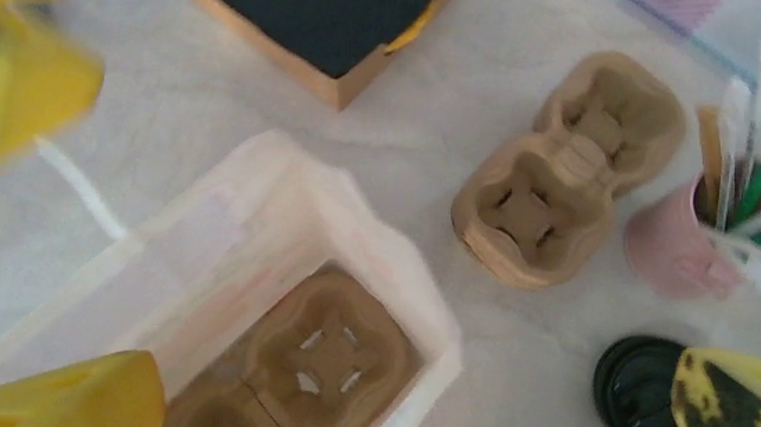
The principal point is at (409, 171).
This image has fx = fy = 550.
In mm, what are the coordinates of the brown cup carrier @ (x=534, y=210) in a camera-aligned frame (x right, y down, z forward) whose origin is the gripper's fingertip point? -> (102, -3, 360)
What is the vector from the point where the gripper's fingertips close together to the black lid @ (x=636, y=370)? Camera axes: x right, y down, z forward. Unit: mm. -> (177, 122, 335)
